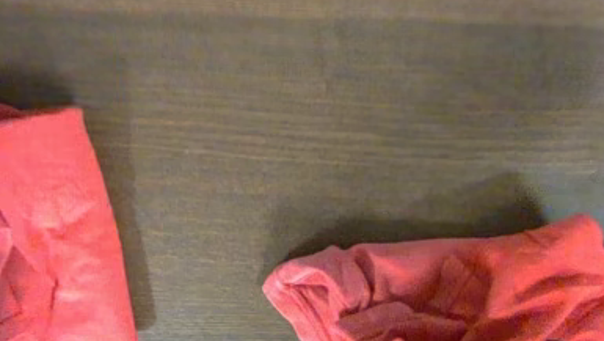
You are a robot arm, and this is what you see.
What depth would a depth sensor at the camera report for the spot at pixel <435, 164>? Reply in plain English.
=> The spot at pixel <435, 164> lies at roughly 0.366 meters from the camera.
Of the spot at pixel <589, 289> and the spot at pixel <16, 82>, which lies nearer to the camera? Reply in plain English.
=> Measured from the camera, the closer of the spot at pixel <589, 289> and the spot at pixel <16, 82> is the spot at pixel <589, 289>.
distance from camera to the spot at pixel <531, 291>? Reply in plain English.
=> The depth at the spot at pixel <531, 291> is 0.309 meters.
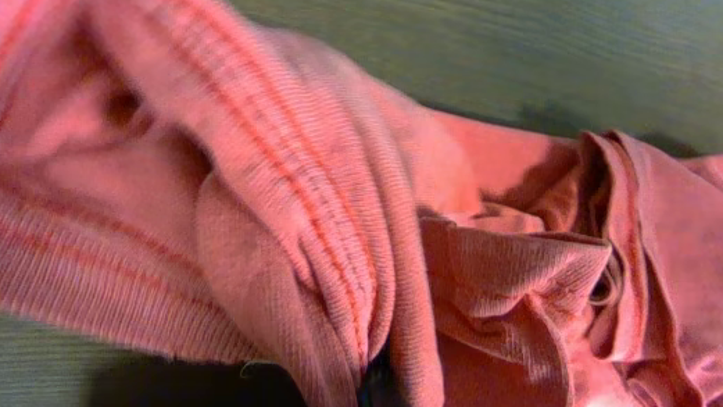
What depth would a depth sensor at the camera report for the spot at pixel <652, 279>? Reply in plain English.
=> The spot at pixel <652, 279> lies at roughly 0.246 meters from the camera.
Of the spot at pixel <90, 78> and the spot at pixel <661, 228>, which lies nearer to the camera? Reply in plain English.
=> Measured from the camera, the closer of the spot at pixel <90, 78> and the spot at pixel <661, 228> is the spot at pixel <90, 78>.
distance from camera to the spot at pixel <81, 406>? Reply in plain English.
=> The depth at the spot at pixel <81, 406> is 0.169 meters.
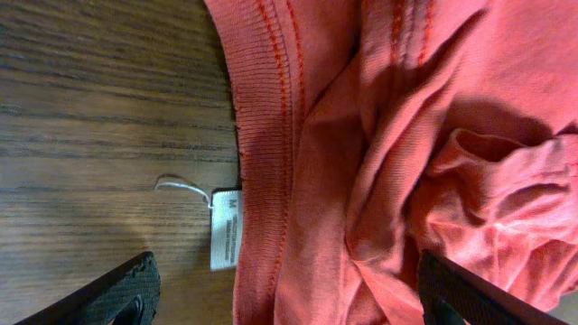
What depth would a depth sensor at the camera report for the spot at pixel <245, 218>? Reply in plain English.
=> The spot at pixel <245, 218> lies at roughly 0.105 meters from the camera.
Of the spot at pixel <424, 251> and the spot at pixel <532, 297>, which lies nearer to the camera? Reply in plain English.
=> Measured from the camera, the closer of the spot at pixel <424, 251> and the spot at pixel <532, 297> is the spot at pixel <424, 251>.
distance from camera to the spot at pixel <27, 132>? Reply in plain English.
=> The depth at the spot at pixel <27, 132> is 0.075 meters.
